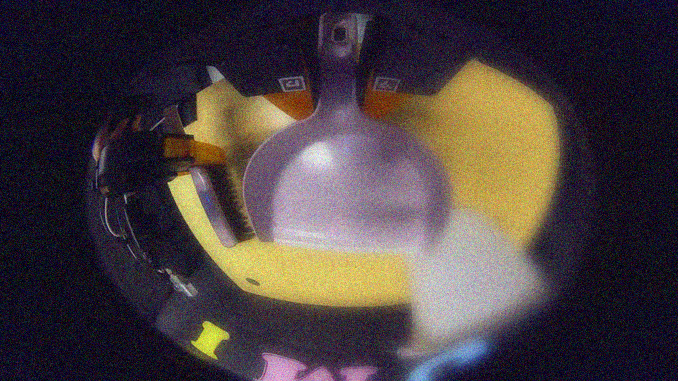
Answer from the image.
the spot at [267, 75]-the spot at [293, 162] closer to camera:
The spot at [267, 75].
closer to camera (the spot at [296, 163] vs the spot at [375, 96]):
The spot at [375, 96].
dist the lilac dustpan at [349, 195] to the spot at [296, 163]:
0.06 m.
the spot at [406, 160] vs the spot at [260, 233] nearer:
The spot at [406, 160].
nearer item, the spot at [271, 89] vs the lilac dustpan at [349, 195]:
The spot at [271, 89].
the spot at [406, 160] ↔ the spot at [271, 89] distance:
0.12 m.
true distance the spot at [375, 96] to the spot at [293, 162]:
0.10 m.
